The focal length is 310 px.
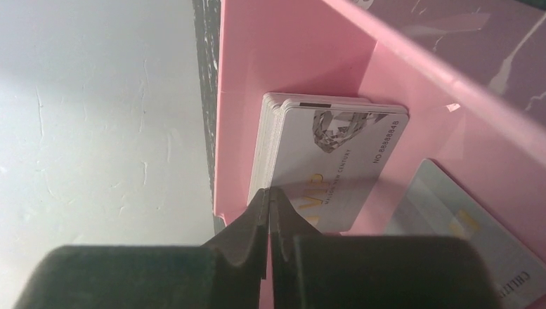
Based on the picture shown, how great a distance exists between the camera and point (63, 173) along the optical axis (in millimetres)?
645

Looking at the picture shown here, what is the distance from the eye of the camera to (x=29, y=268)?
66.7cm

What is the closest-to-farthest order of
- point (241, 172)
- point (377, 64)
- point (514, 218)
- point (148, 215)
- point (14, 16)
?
point (514, 218)
point (377, 64)
point (241, 172)
point (14, 16)
point (148, 215)

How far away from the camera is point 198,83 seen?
69.6 centimetres

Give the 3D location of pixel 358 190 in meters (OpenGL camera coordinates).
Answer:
(0.044, -0.019, -0.157)

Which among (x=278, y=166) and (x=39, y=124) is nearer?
(x=278, y=166)

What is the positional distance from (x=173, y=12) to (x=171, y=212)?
0.459 meters

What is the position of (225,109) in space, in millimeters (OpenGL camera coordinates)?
(-21, 20, -134)

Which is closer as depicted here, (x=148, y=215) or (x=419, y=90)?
(x=419, y=90)

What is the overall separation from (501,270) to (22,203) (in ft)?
2.639

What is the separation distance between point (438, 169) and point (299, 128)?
0.056 m

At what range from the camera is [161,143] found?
2.297 feet

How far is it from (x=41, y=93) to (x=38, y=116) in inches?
1.85

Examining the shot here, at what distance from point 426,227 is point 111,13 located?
27.39 inches

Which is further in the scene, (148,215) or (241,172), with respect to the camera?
(148,215)

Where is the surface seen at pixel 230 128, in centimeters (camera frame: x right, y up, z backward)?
(-2.0, 1.2, -14.1)

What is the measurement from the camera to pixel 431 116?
0.383 ft

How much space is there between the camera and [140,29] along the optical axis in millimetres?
632

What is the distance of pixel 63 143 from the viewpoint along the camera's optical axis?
63.2cm

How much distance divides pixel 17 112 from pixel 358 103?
71.3 cm

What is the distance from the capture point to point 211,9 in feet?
1.517

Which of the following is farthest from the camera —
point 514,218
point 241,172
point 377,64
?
point 241,172

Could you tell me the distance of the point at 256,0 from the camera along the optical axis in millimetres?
110
